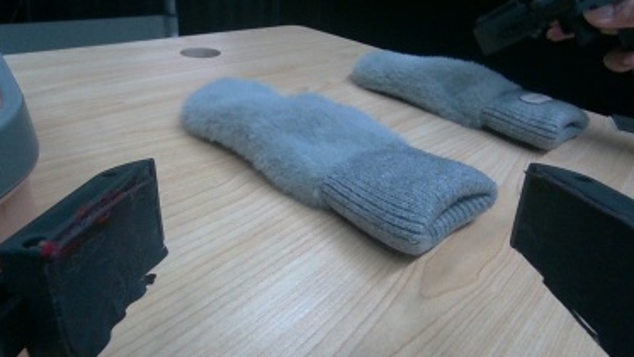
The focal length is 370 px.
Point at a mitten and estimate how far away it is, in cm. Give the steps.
Position in the image: (454, 87)
Edges: (366, 54), (577, 135)
Apparent size = sqrt((577 - 366)**2 + (135 - 54)**2) = 226 px
Physical size ~ 21.6 cm
Depth = focal length * physical size / apparent size = 370 * 21.6 / 226 = 35.4 cm
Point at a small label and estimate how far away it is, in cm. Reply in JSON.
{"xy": [534, 99], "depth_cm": 32.1}
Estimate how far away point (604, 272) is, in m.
0.072
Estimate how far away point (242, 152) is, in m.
0.248
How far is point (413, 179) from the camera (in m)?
0.190
